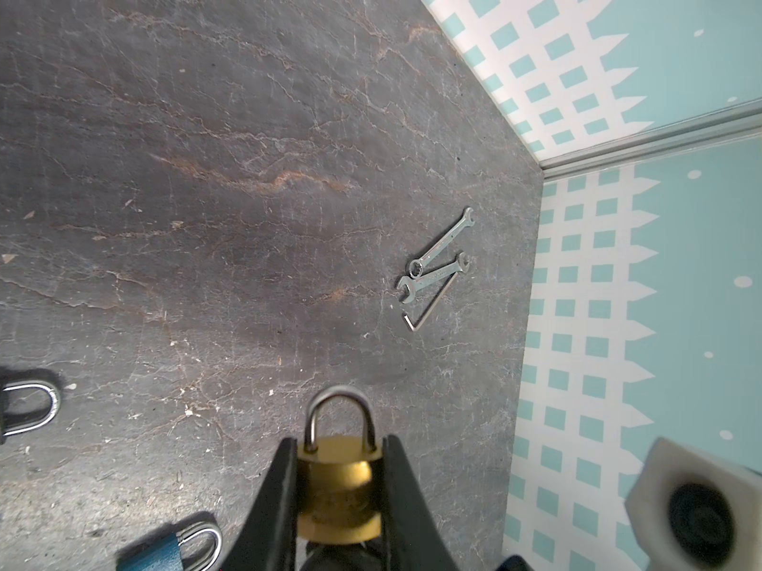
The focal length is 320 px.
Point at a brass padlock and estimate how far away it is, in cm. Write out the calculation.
Location: (339, 462)
Edges: (297, 465), (380, 465)
Apparent size = 380 − 297 = 83 px
True size ≈ 2.1 cm
Distance from the camera = focal length × true size ÷ apparent size = 320 × 2.1 ÷ 83 = 8.1 cm
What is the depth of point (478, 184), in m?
0.479
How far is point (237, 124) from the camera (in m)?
0.257
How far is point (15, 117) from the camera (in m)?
0.179
